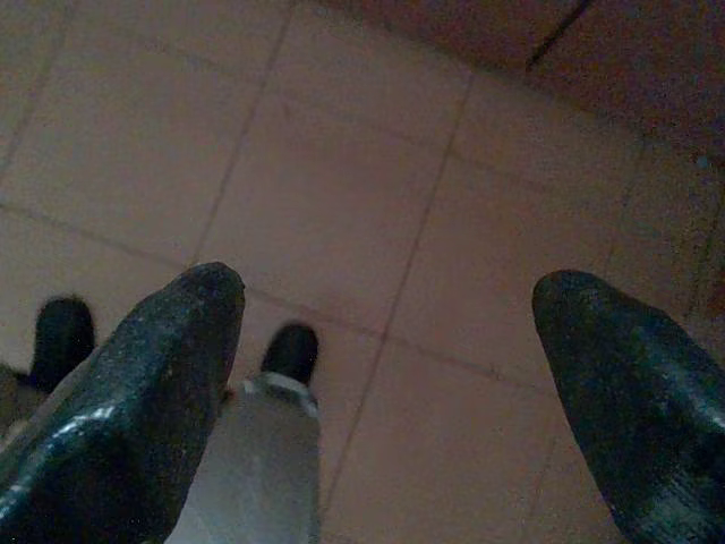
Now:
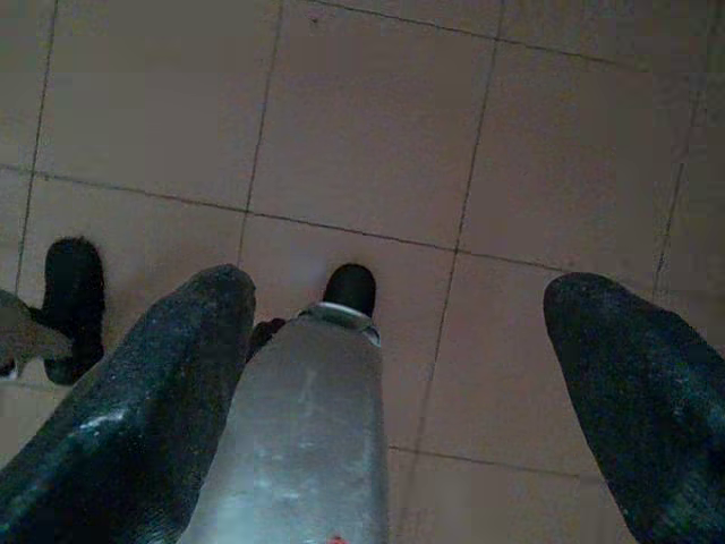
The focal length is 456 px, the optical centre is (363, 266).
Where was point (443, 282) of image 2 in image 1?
[368, 365]
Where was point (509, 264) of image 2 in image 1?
[433, 357]
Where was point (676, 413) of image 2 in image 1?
on the gripper
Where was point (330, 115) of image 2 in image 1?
[286, 194]
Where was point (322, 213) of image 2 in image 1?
[264, 282]
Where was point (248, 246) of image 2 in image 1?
hidden
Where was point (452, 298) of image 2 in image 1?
[375, 382]
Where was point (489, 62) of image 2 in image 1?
[438, 171]
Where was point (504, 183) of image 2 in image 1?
[438, 280]
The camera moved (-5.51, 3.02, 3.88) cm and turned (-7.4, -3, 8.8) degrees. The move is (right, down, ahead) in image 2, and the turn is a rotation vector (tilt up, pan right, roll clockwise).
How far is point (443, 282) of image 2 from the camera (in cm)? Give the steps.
Same point in image 1: (368, 365)
Lens distortion: small
Without the rotation = (368, 365) rotated by (7.4, 3, -8.8) degrees = (402, 301)
Disparity in x = 402 − 443 = -41 px
Pixels from centre = 402 − 363 = 39 px
Depth = (focal length × move right − pixels from centre × move ahead) ÷ disparity = (456 × (-5.51) − 39 × 3.88) ÷ (-41) = (-2512.56 − 151.32) ÷ (-41) = -2663.88 ÷ (-41) = 65.0 cm
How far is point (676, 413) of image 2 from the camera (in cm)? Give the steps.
Same point in image 1: it moves with the camera, so can't triangulate
Depth by eye ≈ 6.0 cm
